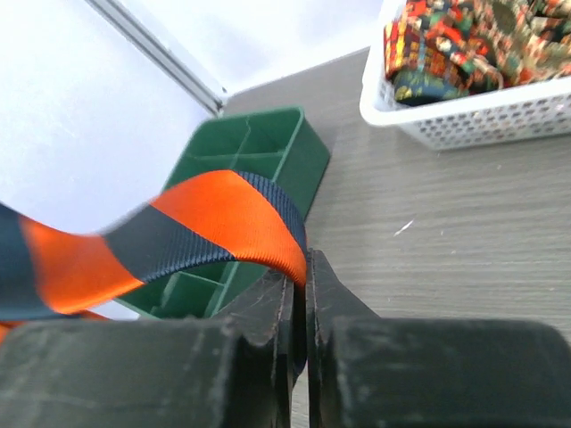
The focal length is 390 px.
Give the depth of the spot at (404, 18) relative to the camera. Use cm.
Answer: About 41.2 cm
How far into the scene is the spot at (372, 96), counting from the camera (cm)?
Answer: About 38.5 cm
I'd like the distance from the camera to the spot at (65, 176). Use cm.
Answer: About 63.6 cm
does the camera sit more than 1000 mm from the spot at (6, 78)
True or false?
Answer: False
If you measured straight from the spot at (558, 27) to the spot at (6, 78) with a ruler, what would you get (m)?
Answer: About 0.702 m
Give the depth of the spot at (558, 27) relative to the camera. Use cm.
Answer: About 33.5 cm
